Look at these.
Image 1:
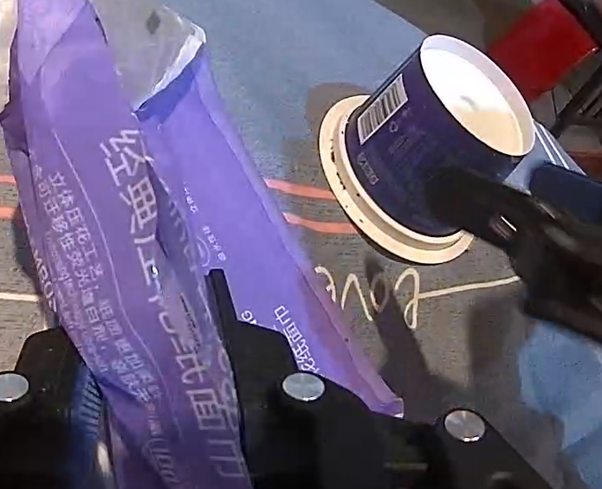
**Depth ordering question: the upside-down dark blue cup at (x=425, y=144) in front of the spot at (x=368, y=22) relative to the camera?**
yep

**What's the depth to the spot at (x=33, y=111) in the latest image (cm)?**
7.7 cm

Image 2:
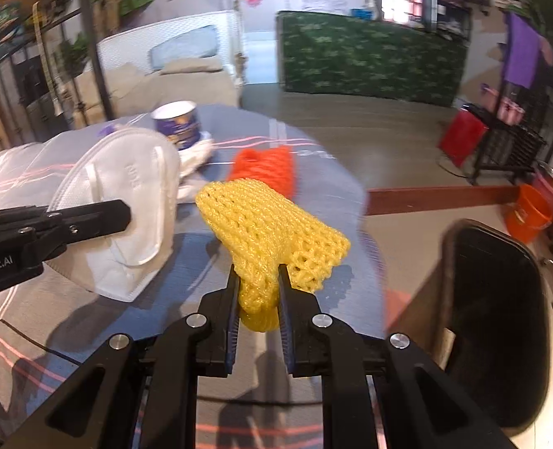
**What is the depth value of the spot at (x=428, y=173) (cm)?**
116.7 cm

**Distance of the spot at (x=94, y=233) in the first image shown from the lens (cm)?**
7.8 cm

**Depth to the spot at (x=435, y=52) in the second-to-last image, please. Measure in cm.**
20.5 cm

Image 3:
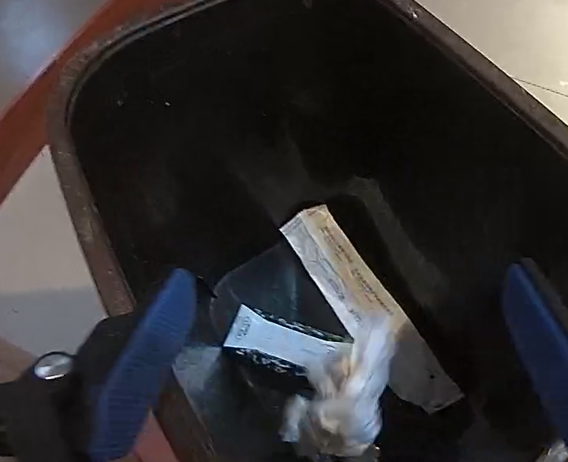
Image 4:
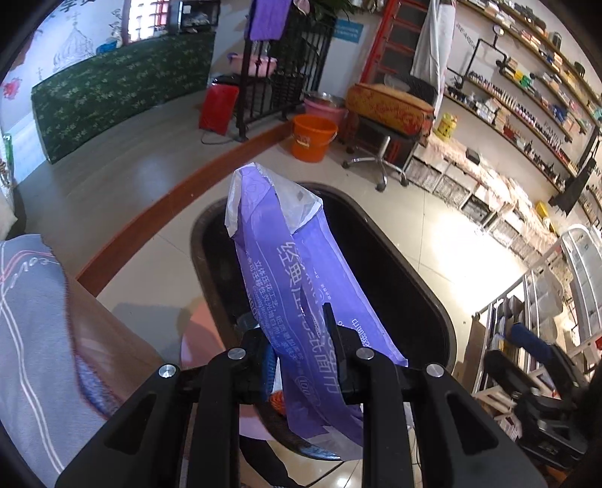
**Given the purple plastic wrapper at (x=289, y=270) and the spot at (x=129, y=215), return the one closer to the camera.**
the purple plastic wrapper at (x=289, y=270)

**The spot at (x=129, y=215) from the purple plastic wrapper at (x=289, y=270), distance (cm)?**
100.4 cm

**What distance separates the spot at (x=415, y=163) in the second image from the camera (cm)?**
122.9 cm

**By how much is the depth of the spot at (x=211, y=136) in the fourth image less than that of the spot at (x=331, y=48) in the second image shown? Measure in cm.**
46.7 cm

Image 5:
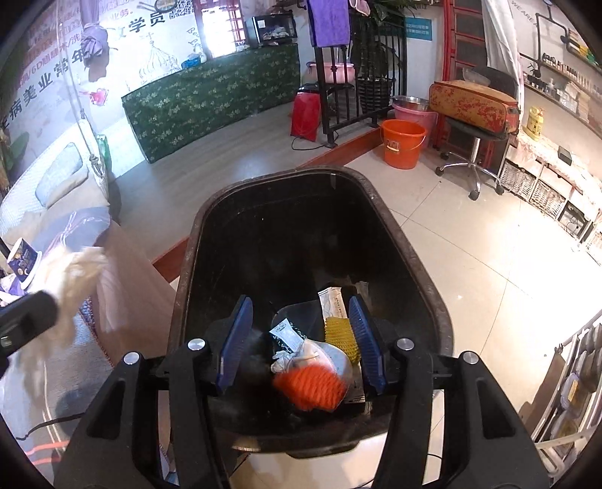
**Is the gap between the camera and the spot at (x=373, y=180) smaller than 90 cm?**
nope

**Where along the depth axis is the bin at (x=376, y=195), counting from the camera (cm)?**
22.9 cm

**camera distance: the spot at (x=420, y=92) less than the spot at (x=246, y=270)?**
nope

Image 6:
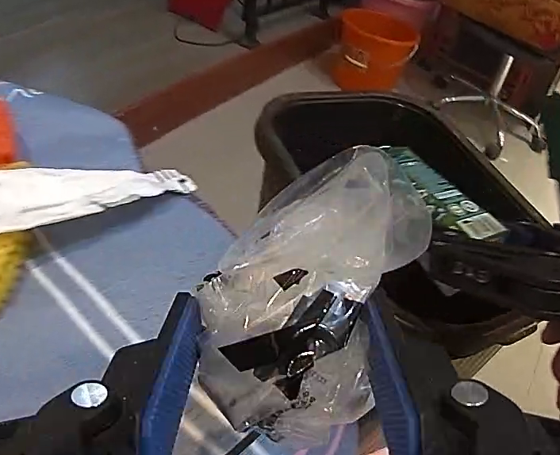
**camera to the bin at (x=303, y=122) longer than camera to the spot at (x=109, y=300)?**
yep

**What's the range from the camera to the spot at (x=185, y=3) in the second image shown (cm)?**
156.3 cm

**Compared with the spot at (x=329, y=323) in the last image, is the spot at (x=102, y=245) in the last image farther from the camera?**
yep

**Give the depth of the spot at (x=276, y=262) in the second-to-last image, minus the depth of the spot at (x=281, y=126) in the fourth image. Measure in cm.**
-105.5 cm

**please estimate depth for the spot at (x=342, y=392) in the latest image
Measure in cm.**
11.0 cm

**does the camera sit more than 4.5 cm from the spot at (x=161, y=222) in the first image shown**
yep

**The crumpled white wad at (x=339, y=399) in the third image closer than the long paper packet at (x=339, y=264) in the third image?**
yep

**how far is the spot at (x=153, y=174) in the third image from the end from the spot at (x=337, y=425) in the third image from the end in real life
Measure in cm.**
122.8 cm

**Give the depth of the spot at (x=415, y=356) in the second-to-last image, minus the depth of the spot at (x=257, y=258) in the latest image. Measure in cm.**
-5.0 cm

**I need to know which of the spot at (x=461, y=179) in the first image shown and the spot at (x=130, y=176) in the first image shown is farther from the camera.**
the spot at (x=461, y=179) in the first image shown

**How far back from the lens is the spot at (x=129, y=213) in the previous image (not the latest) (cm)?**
119.3 cm

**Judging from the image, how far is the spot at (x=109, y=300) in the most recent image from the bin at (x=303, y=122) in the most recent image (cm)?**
32.0 cm

